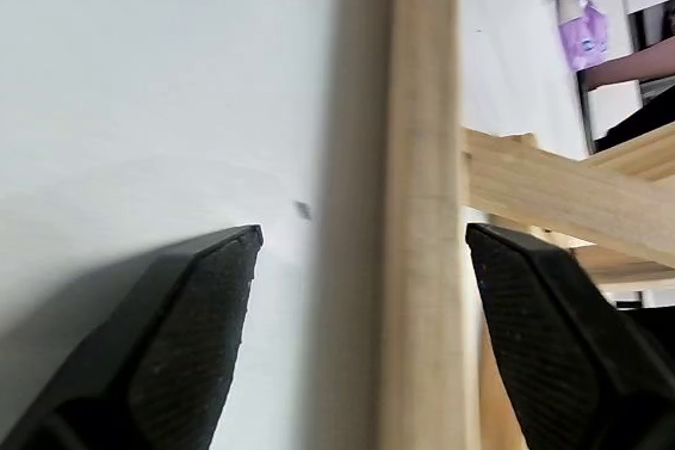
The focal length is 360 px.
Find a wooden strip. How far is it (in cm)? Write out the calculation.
Position in the image: (630, 216)
Opposite edges: (582, 238), (603, 169)
Span in the image = √((603 - 582)² + (238 - 169)²) = 72 px
True span ≈ 3.2 cm
Depth = focal length · true span / span in the image = 360 · 3.2 / 72 = 16.0 cm
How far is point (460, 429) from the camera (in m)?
0.099
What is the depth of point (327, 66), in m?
0.140
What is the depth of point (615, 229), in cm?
15.8
